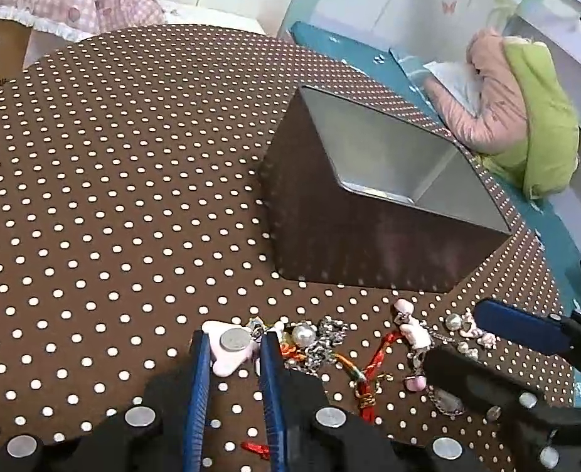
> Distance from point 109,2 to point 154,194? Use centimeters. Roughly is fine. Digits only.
114
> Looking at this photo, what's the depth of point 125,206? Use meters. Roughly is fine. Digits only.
0.19
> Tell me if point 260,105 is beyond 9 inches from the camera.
yes
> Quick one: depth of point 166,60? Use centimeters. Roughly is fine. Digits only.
31
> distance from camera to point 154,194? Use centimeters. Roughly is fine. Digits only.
21
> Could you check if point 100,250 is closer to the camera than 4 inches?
no
